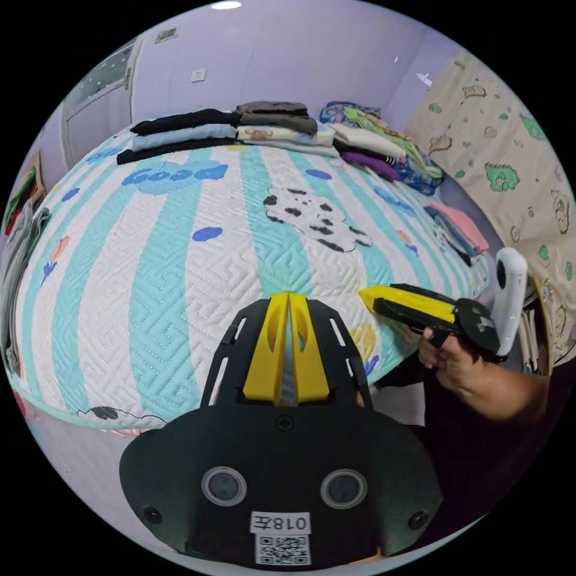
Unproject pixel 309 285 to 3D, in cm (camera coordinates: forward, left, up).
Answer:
(24.1, -2.7, 1.1)

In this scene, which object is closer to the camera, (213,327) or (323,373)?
(323,373)

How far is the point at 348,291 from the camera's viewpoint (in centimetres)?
25.9

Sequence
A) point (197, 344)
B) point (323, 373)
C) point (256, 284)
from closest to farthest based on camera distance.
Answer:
point (323, 373) → point (197, 344) → point (256, 284)

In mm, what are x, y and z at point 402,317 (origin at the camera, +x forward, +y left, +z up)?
(194, -150, -32)

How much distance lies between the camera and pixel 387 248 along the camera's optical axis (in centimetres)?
35.3

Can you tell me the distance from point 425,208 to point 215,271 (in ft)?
3.822

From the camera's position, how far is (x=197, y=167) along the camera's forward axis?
33.9cm

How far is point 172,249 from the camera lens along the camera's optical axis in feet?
0.663

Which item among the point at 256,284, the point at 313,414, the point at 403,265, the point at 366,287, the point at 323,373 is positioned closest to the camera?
the point at 313,414

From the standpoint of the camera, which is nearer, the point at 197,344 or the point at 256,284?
the point at 197,344

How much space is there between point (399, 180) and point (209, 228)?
1034mm

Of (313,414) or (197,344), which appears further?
(197,344)

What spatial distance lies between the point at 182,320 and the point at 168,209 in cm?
22.6

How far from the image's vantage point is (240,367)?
0.071 metres

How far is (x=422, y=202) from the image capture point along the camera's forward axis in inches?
32.12

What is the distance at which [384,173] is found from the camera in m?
0.675

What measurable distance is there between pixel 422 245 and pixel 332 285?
0.447 metres

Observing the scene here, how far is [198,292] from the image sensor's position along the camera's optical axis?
0.605ft

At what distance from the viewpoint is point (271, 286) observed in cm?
22.1

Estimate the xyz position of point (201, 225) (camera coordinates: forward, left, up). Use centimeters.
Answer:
(23.9, 14.3, 10.9)

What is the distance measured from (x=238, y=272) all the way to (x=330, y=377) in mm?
181

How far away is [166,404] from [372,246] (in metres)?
0.441
